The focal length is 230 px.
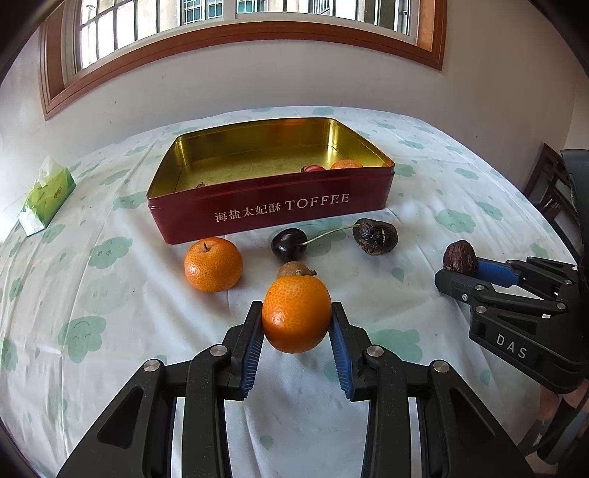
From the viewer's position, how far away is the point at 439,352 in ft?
0.40

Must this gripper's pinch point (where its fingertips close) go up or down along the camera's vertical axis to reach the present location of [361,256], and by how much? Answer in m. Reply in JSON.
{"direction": "up", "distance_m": 0.029}

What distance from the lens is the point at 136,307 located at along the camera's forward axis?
0.463 feet

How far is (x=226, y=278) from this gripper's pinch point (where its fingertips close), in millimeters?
50

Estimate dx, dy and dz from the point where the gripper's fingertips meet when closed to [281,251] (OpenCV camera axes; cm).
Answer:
(-1.1, -3.3, 3.4)

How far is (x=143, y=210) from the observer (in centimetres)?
22.3

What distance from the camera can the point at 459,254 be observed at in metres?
0.14

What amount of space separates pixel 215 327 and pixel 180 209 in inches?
3.86

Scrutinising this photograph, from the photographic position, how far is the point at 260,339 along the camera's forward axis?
10.0 cm

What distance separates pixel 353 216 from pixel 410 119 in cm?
59.2

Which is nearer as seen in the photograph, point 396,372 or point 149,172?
point 396,372

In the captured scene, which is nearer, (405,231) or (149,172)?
(405,231)

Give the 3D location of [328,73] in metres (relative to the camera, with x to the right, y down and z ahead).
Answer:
(0.102, -0.558, 0.557)

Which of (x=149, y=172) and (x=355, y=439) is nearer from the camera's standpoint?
(x=355, y=439)

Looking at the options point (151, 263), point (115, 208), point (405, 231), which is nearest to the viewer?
point (151, 263)

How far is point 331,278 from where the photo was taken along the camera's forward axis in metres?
0.17

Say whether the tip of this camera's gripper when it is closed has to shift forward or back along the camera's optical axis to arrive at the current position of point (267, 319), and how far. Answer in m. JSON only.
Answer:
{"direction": "back", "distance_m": 0.029}

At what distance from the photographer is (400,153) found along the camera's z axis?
0.35 meters

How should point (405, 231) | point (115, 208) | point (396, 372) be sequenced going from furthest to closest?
point (115, 208), point (405, 231), point (396, 372)

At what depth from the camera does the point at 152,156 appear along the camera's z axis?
1.104 ft

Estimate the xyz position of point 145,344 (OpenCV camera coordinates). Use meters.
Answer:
(-0.106, 0.067, 0.122)

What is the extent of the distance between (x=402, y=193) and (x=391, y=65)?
67.0cm

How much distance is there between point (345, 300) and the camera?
15.4 centimetres

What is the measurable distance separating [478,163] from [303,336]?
586mm

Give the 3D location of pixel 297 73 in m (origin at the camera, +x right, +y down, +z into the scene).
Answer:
(0.005, -0.541, 0.546)

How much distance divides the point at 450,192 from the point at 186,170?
38.5 centimetres

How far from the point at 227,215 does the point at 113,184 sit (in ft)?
0.90
